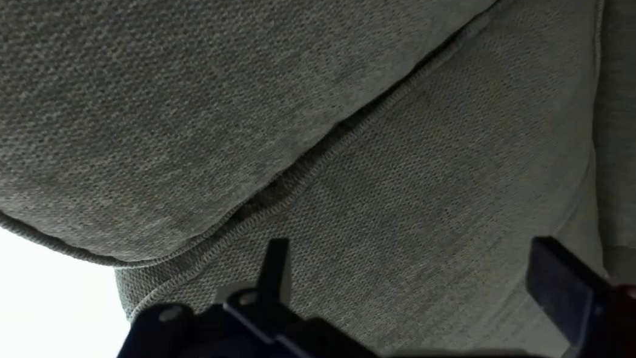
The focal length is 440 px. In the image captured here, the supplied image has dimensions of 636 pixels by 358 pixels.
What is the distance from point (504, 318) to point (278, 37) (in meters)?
0.393

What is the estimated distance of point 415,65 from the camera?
341 millimetres

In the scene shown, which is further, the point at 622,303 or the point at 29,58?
the point at 29,58

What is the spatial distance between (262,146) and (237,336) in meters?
0.177

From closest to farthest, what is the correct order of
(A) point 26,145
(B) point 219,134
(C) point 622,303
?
1. (C) point 622,303
2. (A) point 26,145
3. (B) point 219,134

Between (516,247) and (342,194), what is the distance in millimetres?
205

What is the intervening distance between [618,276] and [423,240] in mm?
579

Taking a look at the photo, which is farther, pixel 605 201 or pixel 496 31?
pixel 605 201

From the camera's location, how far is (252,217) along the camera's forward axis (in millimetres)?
323

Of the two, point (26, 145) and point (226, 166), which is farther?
point (226, 166)

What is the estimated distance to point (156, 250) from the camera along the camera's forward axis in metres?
0.298

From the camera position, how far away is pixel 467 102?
0.349 metres

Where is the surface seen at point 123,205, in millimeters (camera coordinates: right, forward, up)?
(-110, 253, -15)

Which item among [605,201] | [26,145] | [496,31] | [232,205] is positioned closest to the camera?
[26,145]

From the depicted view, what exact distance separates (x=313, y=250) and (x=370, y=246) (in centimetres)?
4.7

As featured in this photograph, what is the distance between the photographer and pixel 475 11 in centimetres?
33.9

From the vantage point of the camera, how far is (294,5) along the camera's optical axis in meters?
0.223

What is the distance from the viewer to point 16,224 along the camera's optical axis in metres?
0.250

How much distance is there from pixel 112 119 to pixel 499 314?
41.4 cm

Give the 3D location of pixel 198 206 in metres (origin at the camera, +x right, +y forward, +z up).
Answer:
(-0.075, 0.282, -0.018)

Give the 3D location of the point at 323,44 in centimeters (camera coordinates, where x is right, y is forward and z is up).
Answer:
(0.3, 24.8, 7.4)

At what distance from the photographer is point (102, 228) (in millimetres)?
263

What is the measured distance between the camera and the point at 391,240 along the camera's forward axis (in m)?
0.351
